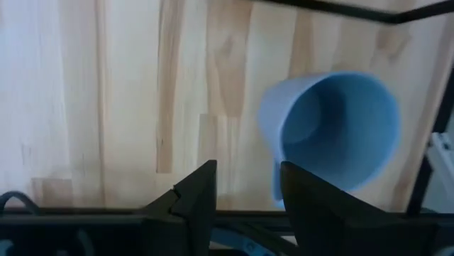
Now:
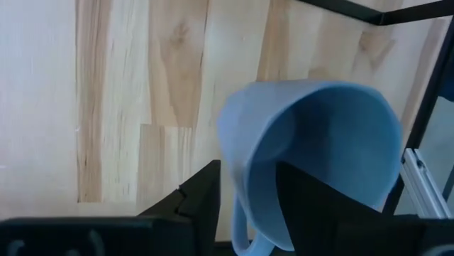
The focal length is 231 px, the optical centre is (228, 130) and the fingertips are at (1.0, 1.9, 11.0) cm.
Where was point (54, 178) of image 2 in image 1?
[141, 155]
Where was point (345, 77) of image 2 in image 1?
[364, 69]
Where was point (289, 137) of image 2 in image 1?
[316, 121]
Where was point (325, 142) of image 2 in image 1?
[344, 122]
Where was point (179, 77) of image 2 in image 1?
[228, 77]
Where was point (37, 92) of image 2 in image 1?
[132, 92]
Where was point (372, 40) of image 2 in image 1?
[389, 37]
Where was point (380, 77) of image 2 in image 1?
[399, 68]
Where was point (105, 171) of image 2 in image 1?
[175, 150]
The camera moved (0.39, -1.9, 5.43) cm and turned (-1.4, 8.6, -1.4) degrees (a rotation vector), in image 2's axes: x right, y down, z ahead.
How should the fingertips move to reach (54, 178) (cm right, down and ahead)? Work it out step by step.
Match in image 1: (141, 155)
Lens distortion: small
With the camera's turn undone = (141, 155) rotated by (1.4, -8.6, 1.4) degrees = (98, 148)
Parallax in x = 98 − 54 = 44 px
Pixels from centre = 98 − 228 = -130 px
Depth = (focal length × move right − pixels from centre × move ahead) ÷ parallax = (231 × 0.39 − (-130) × 5.43) ÷ 44 = (90.09 − (-705.9)) ÷ 44 = 795.99 ÷ 44 = 18.1 cm
Right of the camera ≈ -13.9 cm
Down from the camera ≈ 3.8 cm
From the fingertips = (right, down, depth) − fingertips = (-13.9, 3.8, 18.1) − (1.0, 1.9, 11.0) = (-14.9, 1.9, 7.1) cm
Between the fingers? no
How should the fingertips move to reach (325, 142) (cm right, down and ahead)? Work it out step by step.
Match in image 1: (344, 122)
Lens distortion: small
With the camera's turn undone = (344, 122) rotated by (1.4, -8.6, 1.4) degrees = (304, 119)
Parallax in y = 119 − 142 = -23 px
Pixels from centre = 119 − 130 = -11 px
Depth = (focal length × move down − pixels from centre × move ahead) ÷ parallax = (231 × (-1.9) − (-11) × 5.43) ÷ (-23) = (-438.9 − (-59.73)) ÷ (-23) = -379.17 ÷ (-23) = 16.5 cm
Right of the camera = (x − centre x) × depth ÷ focal length = (325 − 228) × 16.5 ÷ 231 = 6.9 cm
Down from the camera = (y − centre y) × depth ÷ focal length = (142 − 130) × 16.5 ÷ 231 = 0.9 cm
From the fingertips = (right, down, depth) − fingertips = (6.9, 0.9, 16.5) − (1.0, 1.9, 11.0) = (5.9, -1.0, 5.5) cm
Between the fingers? no
